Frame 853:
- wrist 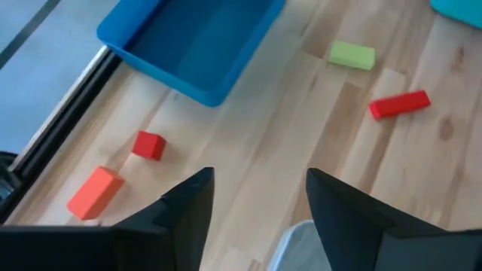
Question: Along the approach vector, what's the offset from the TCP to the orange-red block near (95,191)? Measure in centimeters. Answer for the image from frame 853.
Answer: Around 15.4 cm to go.

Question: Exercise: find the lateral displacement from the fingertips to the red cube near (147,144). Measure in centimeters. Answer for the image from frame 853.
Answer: Around 13.1 cm left.

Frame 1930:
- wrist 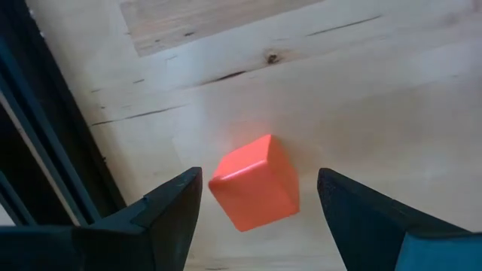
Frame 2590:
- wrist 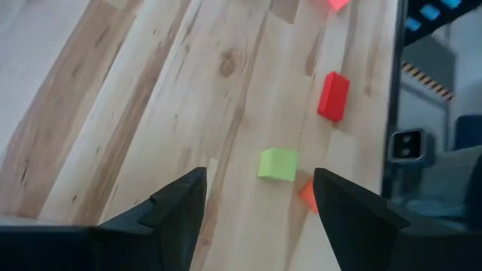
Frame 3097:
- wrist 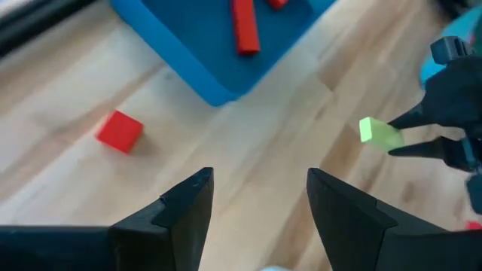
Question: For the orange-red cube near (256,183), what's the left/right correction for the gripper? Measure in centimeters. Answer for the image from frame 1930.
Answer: Around 0.4 cm left.

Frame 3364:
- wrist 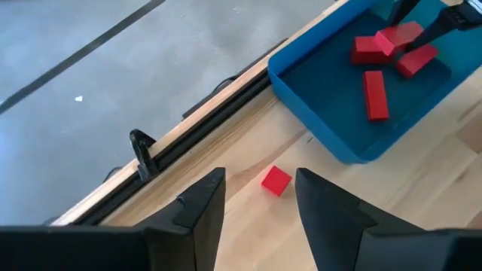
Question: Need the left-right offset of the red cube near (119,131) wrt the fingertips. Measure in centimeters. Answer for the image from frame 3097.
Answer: Just about 12.0 cm left.

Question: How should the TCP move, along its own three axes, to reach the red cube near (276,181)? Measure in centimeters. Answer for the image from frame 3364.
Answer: Approximately 3.3 cm right, 10.5 cm down and 18.1 cm forward.

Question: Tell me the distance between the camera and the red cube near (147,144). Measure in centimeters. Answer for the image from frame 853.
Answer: Roughly 30.8 cm from the viewpoint.

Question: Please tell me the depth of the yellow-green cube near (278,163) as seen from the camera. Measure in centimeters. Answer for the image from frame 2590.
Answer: That's 25.8 cm.

